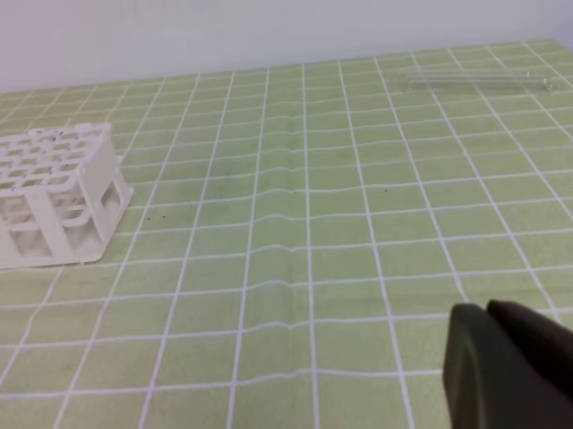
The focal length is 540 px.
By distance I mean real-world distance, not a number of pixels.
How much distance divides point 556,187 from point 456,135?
11.6 cm

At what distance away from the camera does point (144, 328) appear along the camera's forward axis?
1.137 feet

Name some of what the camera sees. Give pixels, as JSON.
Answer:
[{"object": "clear tube", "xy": [474, 82]}]

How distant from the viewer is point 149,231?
0.436 metres

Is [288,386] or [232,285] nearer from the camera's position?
[288,386]

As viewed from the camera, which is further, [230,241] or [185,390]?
[230,241]

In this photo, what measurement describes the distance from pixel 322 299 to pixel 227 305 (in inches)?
2.44

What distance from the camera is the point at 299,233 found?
0.410m

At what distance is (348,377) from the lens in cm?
29.6

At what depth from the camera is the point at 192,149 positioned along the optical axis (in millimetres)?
551

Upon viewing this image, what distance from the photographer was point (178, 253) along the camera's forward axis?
16.05 inches

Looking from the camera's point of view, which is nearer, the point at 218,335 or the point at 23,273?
the point at 218,335

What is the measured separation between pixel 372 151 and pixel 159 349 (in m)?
0.277

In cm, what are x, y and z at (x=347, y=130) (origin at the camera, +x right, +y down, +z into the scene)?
(7.1, -9.9, 54.5)

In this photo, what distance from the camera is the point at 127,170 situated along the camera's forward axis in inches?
20.82

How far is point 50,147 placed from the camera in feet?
1.426

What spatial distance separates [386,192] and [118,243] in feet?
0.713

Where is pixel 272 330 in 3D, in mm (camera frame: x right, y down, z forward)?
(-3, 61, 331)
